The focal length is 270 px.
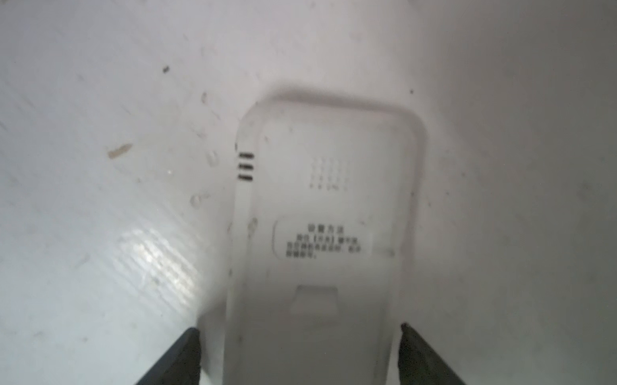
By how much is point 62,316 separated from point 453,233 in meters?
0.138

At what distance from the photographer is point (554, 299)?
0.105m

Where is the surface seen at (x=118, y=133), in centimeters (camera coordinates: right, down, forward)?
(-6.0, -1.7, 8.2)

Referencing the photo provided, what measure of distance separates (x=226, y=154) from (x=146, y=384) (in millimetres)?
62

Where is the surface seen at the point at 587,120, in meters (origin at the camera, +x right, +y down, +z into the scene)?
(0.096, -0.023, 0.094)

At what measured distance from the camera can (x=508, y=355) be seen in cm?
10.8

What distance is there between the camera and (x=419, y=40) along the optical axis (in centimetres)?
8.7

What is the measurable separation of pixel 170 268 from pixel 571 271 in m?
0.147

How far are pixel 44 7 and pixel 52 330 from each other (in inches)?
3.77

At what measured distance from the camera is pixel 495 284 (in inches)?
4.04

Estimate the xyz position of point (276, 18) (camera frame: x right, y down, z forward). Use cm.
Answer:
(-1.0, -5.0, 8.1)

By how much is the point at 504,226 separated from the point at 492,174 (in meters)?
0.019

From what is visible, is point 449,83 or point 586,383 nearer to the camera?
point 449,83

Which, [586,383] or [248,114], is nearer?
[248,114]

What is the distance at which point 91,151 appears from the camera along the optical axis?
0.082 meters

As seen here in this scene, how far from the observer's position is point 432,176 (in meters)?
0.094

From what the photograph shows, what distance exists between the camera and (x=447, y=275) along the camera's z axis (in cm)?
10.1

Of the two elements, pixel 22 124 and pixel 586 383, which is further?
pixel 586 383

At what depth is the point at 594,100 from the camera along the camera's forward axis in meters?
0.093

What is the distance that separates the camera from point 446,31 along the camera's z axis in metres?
0.087

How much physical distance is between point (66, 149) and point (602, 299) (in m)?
0.197
